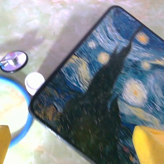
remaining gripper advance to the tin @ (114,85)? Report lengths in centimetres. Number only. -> 6.2
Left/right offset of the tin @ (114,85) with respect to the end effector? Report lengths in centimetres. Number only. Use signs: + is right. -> 4.8
